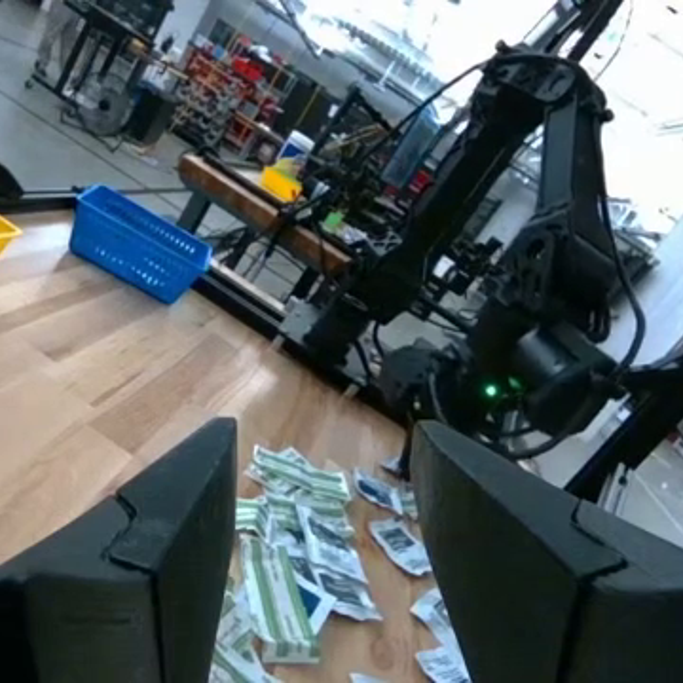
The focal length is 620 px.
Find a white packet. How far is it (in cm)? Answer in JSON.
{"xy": [403, 547], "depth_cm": 49.6}
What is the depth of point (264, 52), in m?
4.030
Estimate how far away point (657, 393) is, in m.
0.698
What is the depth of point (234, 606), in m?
0.335
